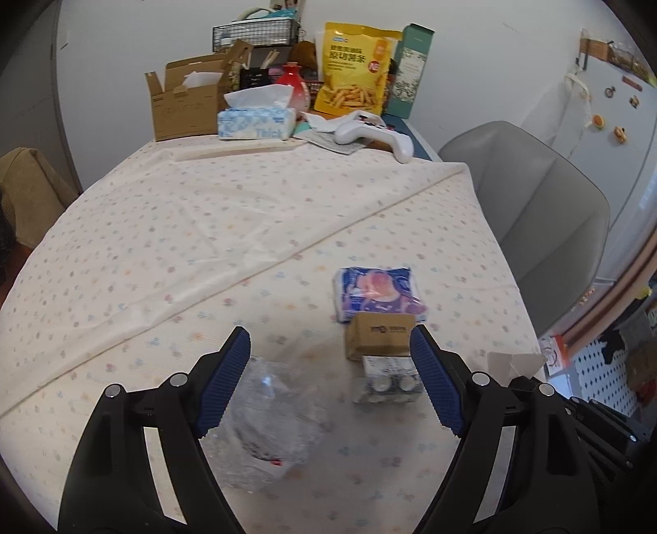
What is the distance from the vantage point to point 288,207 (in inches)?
11.11

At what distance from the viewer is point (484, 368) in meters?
0.18

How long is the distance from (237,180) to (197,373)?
29.2cm

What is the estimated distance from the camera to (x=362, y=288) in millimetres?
195

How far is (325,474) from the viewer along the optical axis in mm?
117

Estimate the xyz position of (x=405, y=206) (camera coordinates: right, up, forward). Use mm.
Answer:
(104, 75, 322)

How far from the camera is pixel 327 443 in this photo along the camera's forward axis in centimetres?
13.2

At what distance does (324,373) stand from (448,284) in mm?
155

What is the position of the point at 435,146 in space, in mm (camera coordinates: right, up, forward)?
(416, 456, 848)

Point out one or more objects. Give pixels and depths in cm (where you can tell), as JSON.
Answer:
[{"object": "blue-purple tissue pack", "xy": [376, 292], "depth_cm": 19.3}, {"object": "small brown box", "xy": [380, 341], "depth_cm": 15.3}, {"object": "foil blister pack", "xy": [388, 382], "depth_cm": 13.7}, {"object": "crumpled clear plastic bag", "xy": [267, 427]}]

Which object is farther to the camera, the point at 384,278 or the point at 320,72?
the point at 320,72

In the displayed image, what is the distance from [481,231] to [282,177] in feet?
0.97

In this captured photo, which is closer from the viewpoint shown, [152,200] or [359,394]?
[359,394]

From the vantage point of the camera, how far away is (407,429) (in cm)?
14.2

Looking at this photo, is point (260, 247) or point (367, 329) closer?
point (367, 329)

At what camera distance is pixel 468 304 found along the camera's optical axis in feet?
0.73

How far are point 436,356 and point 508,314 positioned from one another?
0.20 m

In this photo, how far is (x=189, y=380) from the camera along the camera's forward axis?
0.07 meters
